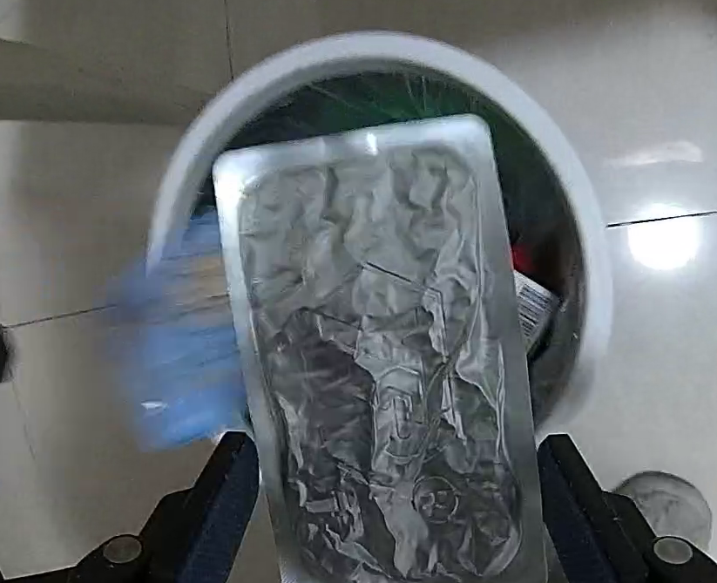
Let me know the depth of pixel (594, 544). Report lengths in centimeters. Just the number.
7.8
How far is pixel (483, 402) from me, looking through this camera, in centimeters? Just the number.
10.4
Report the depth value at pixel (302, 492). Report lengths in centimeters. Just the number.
11.1
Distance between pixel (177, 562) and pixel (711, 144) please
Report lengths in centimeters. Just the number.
45.2
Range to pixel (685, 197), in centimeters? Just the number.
37.0
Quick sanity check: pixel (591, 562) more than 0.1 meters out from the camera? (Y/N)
N.
